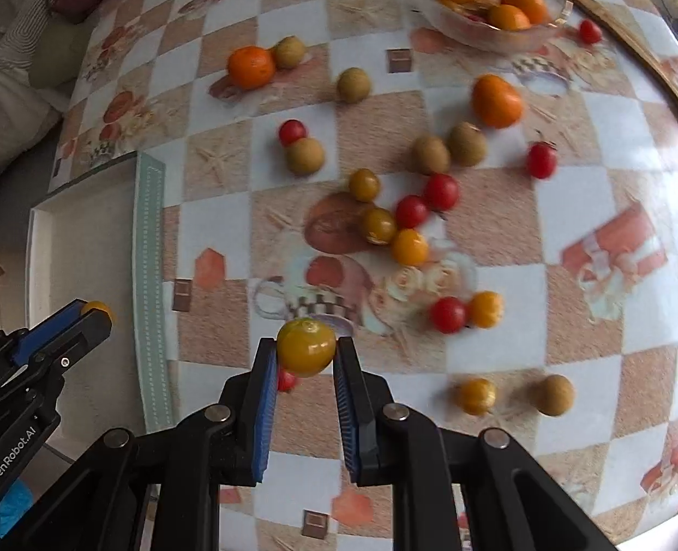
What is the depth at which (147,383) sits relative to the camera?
0.207 m

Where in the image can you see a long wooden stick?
(661, 73)

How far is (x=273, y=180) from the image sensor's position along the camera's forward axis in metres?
0.228

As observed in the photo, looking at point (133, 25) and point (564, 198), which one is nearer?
point (564, 198)

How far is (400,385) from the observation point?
0.198 m

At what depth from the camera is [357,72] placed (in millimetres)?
195

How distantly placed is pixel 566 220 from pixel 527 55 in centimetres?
13.2

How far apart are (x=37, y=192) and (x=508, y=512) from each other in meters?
1.929

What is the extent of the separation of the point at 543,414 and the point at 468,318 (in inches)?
3.48

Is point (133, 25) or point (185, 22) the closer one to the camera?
point (185, 22)

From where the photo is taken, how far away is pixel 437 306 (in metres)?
0.183

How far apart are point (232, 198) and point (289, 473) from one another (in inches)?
8.13

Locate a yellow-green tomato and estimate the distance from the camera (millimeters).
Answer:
(305, 347), 112 millimeters

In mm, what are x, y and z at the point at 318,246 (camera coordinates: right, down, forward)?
(-13, -19, 217)

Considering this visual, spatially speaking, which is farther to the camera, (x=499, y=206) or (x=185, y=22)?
(x=185, y=22)

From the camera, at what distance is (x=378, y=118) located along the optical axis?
21.3 cm

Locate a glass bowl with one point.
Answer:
[487, 29]

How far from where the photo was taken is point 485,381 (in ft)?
0.573

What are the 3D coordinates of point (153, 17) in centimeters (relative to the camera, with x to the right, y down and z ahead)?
(-23.1, -33.8, 28.9)

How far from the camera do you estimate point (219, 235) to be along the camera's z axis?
0.235 m
